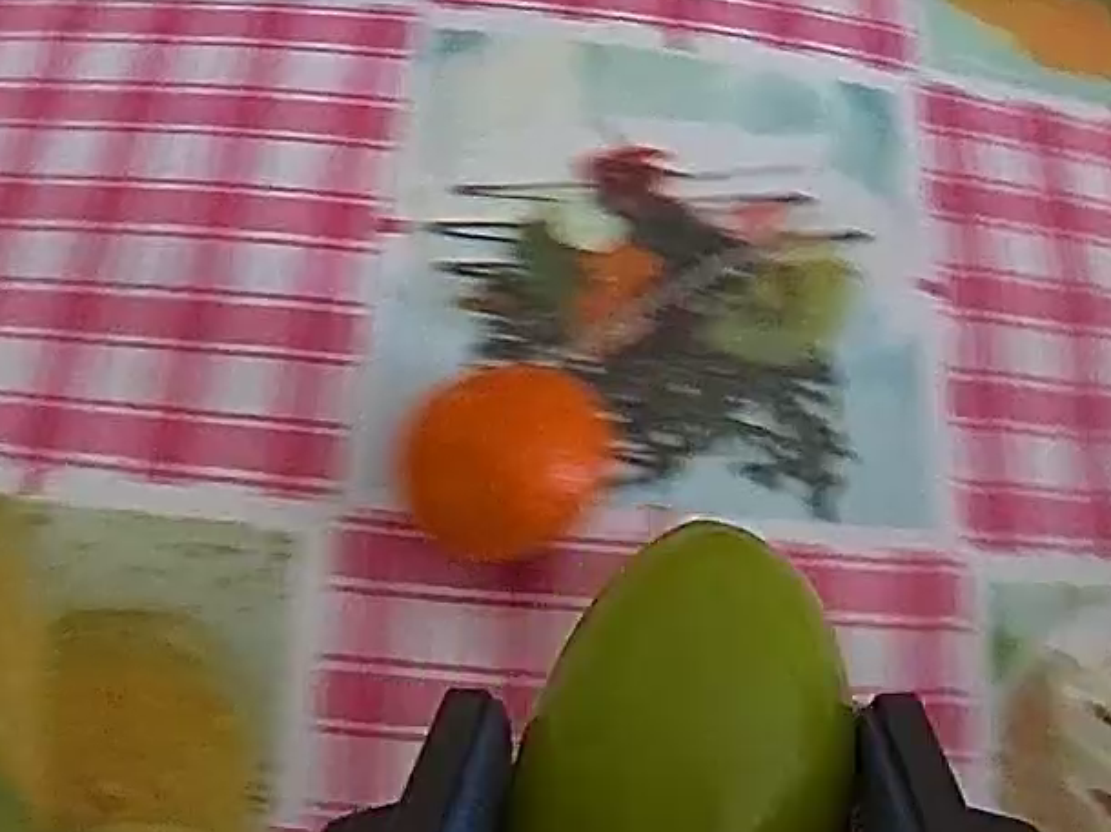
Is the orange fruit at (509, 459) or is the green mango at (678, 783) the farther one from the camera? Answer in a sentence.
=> Out of the orange fruit at (509, 459) and the green mango at (678, 783), the one further from the camera is the orange fruit.
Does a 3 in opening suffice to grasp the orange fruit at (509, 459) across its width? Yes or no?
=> Yes
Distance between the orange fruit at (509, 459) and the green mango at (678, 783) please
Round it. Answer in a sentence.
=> The direct distance between the orange fruit at (509, 459) and the green mango at (678, 783) works out to 3 in.
